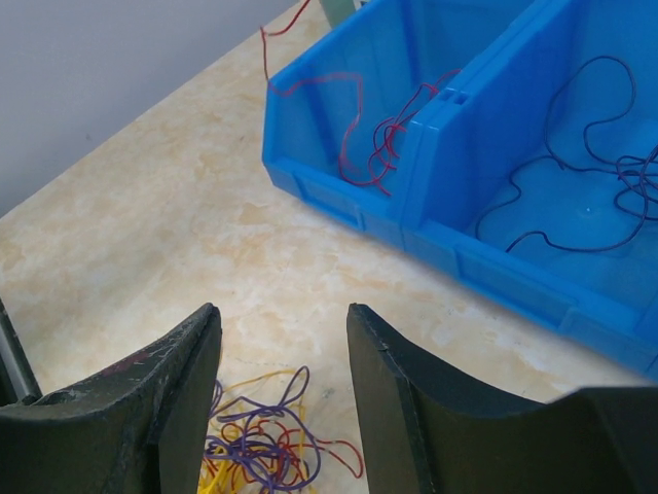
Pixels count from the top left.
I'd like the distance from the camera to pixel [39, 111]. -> 58.2 centimetres.
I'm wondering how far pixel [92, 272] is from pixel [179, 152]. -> 18.4 centimetres.
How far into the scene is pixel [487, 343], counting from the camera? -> 29.5 centimetres.
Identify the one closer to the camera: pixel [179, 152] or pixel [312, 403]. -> Pixel [312, 403].
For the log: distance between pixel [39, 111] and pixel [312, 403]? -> 56.2 centimetres.
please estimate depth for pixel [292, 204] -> 42.7 centimetres.
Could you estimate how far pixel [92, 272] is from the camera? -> 44.0 centimetres.
